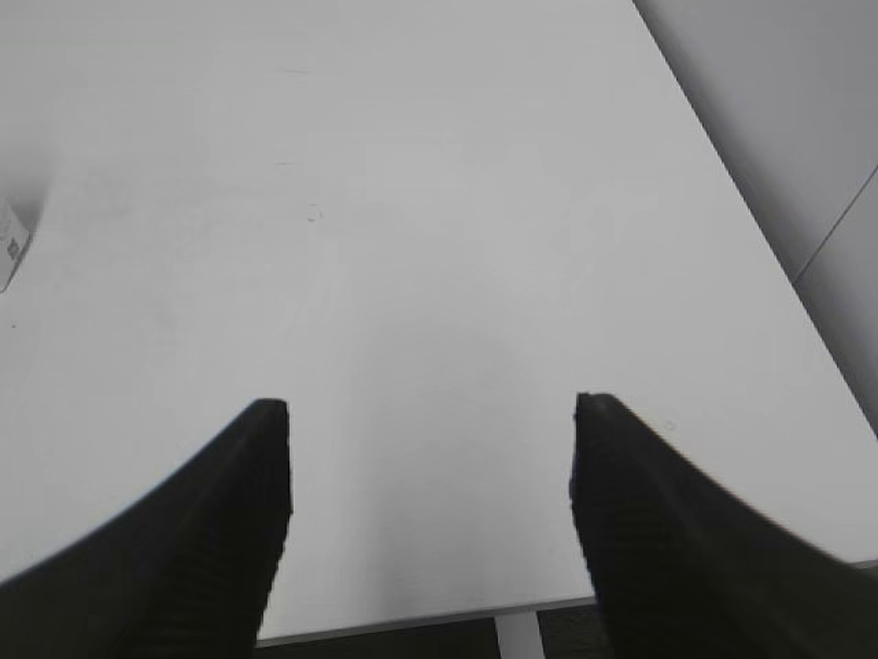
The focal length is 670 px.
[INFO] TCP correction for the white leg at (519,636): 0.042 meters right / 0.211 meters down
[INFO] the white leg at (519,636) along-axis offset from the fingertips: 0.133 meters
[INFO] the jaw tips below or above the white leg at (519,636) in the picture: above
